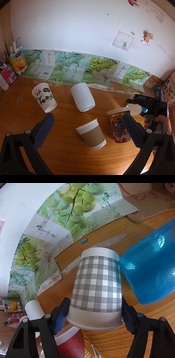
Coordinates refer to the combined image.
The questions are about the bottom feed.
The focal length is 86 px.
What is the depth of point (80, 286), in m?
0.083
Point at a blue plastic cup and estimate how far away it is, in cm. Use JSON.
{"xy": [160, 269], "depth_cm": 5.7}
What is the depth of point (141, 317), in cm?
6.7
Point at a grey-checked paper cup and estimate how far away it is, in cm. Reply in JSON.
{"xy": [97, 283], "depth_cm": 8.0}
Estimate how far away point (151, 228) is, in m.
0.103
